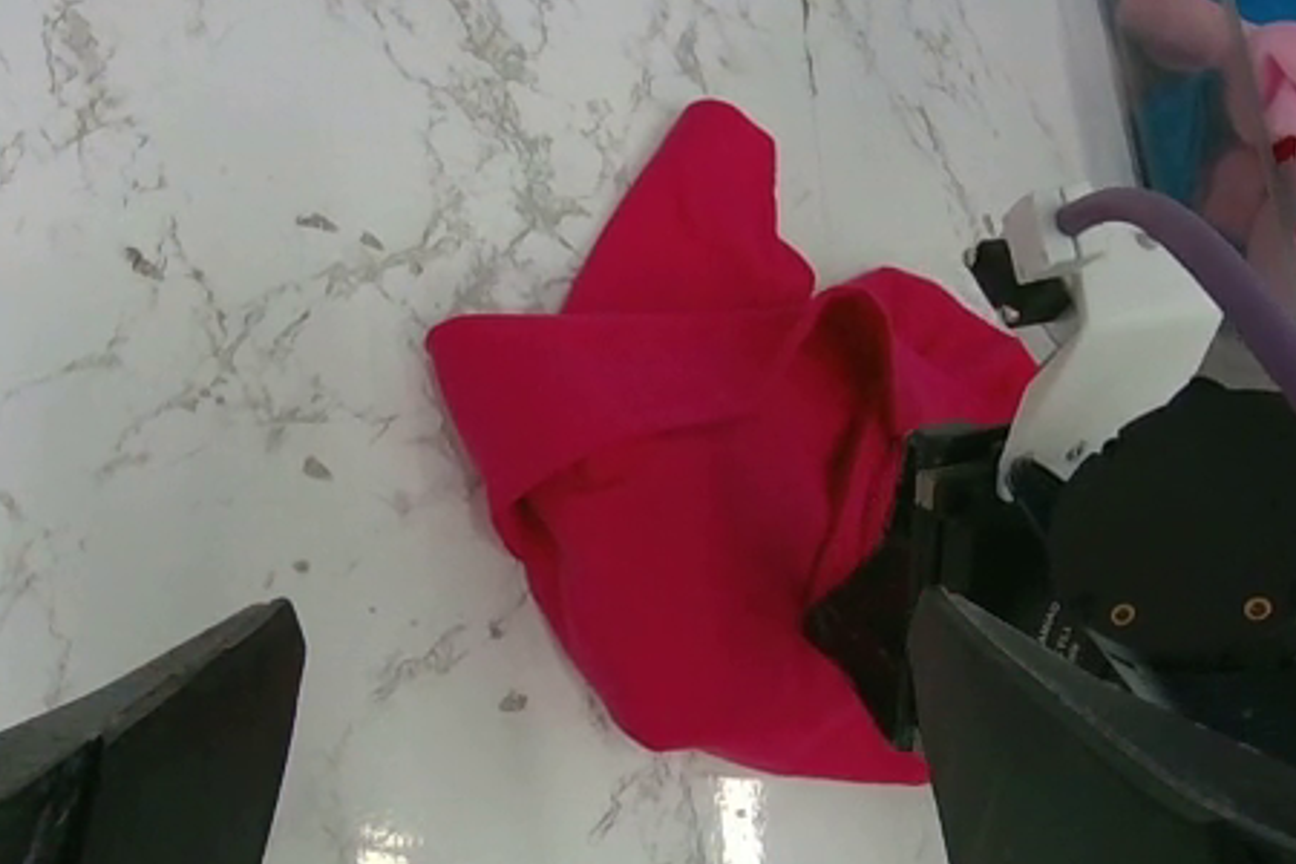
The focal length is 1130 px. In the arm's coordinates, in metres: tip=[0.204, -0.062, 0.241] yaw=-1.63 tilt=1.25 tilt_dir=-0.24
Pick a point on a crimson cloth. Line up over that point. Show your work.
Crimson cloth: pixel (684, 439)
Where the gripper would land: (249, 761)
Offset right in the picture ~ 0.126 m
Offset up in the picture ~ 0.110 m
Picture right, in the arm's axes = (cos(yaw), sin(yaw)) = (cos(-1.63), sin(-1.63)) = (-0.059, -0.998)
Picture up, in the arm's axes = (-sin(yaw), cos(yaw)) = (0.998, -0.059)
Move = offset right * picture right + offset up * picture up = 0.126 * (-0.059, -0.998) + 0.110 * (0.998, -0.059) = (0.102, -0.132) m
Target = tip + move = (0.204, -0.062) + (0.102, -0.132) = (0.306, -0.194) m
Distance to move = sqrt(0.102**2 + (-0.132)**2) = 0.167 m
Already lined up (within 0.02 m)? 0.167 >= 0.02, so no
